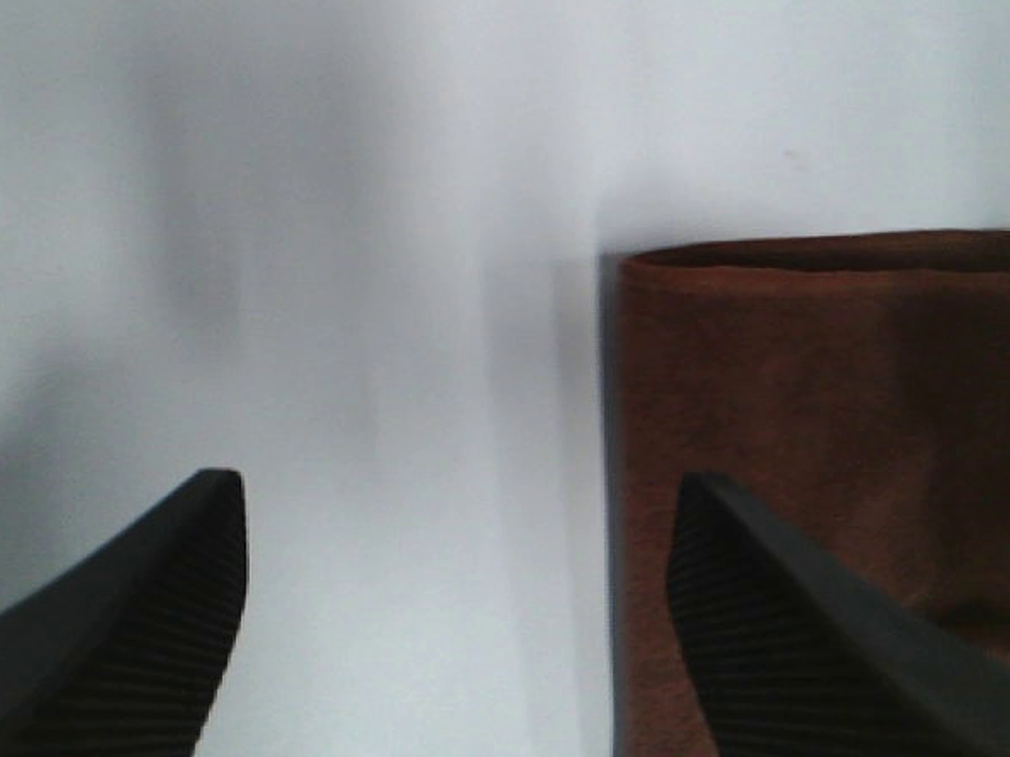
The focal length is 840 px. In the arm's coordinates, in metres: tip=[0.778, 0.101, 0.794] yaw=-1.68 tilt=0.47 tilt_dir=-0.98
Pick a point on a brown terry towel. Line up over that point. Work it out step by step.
Brown terry towel: at (830, 370)
Where the gripper would land: (349, 437)
Error right in the picture ~ 0.128 m
Error up in the picture ~ 0.012 m
Picture right, in the arm's axes = (cos(yaw), sin(yaw)) = (cos(-1.68), sin(-1.68)) = (-0.109, -0.994)
Picture up, in the arm's axes = (-sin(yaw), cos(yaw)) = (0.994, -0.109)
Move = error right * picture right + error up * picture up = 0.128 * (-0.109, -0.994) + 0.012 * (0.994, -0.109) = (-0.002, -0.129) m
New position = tip + move = (0.778, 0.101) + (-0.002, -0.129) = (0.776, -0.028) m
Distance to move = sqrt((-0.002)**2 + (-0.129)**2) = 0.129 m
Lined up to begin with (within 0.02 m)? 0.129 >= 0.02, so no
